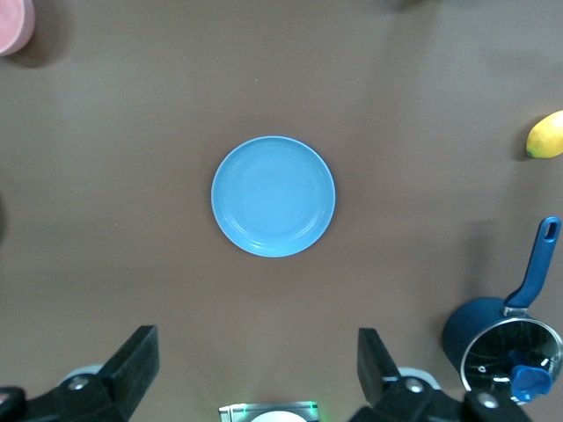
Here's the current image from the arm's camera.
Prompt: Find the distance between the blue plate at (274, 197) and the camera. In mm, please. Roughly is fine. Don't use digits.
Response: Five hundred seventy millimetres.

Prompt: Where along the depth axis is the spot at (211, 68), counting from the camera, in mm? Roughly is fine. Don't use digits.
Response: Five hundred twenty-six millimetres.

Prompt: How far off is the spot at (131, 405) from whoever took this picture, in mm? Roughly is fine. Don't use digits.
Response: One hundred twenty-four millimetres.

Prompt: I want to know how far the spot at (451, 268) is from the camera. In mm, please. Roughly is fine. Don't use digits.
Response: Six hundred twelve millimetres.

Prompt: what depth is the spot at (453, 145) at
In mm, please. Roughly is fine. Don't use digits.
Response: Five hundred fifty-eight millimetres.

